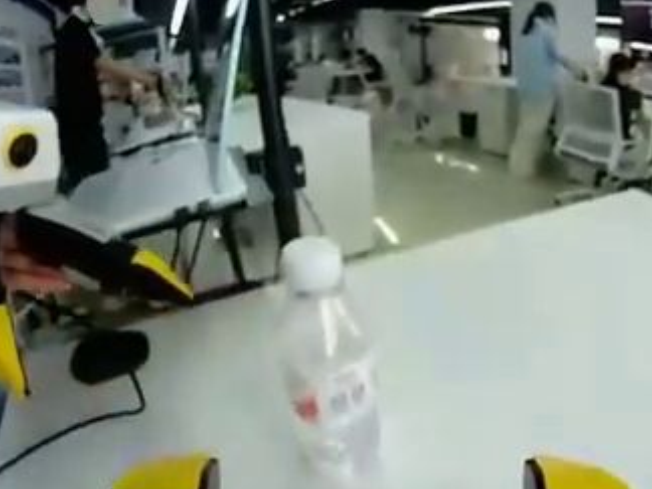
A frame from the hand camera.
<question>Held at the same distance in front of a wrist camera, which would block less of the view, the bottle at 327,355 or the cap at 312,258?</question>
<answer>the cap</answer>
<question>In image coordinates where y increases downward, which object has the bigger y value: the cap at 312,258 or the bottle at 327,355?</question>
<answer>the bottle</answer>
